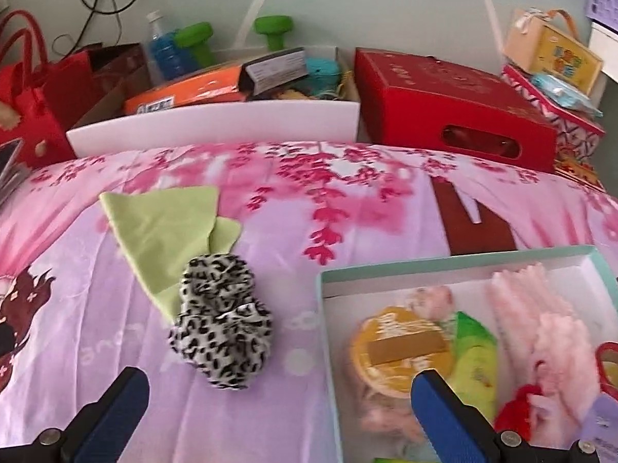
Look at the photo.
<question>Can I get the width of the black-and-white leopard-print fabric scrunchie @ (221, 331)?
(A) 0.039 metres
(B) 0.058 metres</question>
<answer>B</answer>
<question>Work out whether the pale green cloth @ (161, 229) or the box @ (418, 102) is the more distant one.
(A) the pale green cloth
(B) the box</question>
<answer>B</answer>
